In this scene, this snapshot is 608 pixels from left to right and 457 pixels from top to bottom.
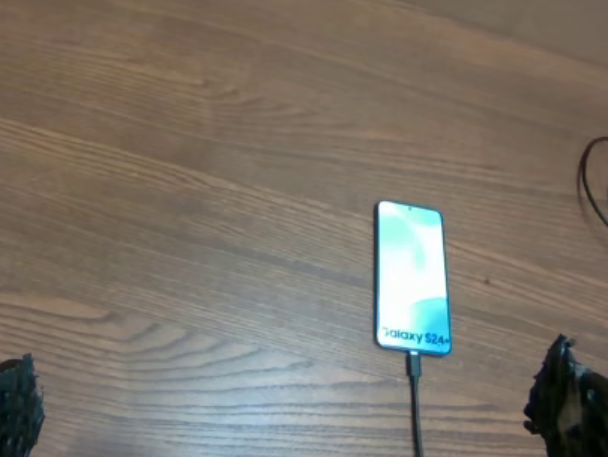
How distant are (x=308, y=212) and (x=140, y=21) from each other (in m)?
0.310

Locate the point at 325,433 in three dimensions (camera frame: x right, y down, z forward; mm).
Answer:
(17, 174, 419)

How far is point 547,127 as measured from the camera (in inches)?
26.16

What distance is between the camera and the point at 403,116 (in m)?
0.605

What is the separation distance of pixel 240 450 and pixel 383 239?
24.3cm

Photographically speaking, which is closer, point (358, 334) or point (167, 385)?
point (167, 385)

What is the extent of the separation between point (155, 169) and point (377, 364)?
28.7 centimetres

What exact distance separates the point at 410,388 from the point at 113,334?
0.270 metres

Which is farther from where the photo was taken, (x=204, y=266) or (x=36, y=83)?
(x=36, y=83)

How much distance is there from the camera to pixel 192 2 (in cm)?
60.0

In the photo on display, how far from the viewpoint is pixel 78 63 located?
0.515 meters

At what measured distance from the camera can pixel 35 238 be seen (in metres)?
0.423

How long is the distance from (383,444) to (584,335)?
26.0 cm

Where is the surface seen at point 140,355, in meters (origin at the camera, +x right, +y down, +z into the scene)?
(-0.138, 0.107, 0.405)

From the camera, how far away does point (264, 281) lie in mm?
464

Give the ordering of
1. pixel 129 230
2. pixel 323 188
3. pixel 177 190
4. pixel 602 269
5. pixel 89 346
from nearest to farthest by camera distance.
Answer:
pixel 89 346
pixel 129 230
pixel 177 190
pixel 323 188
pixel 602 269

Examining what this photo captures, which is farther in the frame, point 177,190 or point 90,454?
point 177,190

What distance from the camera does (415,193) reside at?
0.558 meters

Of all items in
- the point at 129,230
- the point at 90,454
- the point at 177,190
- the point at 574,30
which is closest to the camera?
the point at 90,454

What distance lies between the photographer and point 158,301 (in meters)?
0.428

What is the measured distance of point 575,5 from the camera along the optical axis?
68.6 centimetres

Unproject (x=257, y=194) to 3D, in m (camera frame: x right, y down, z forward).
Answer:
(-0.049, -0.035, 0.503)

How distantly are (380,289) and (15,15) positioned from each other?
1.642 ft
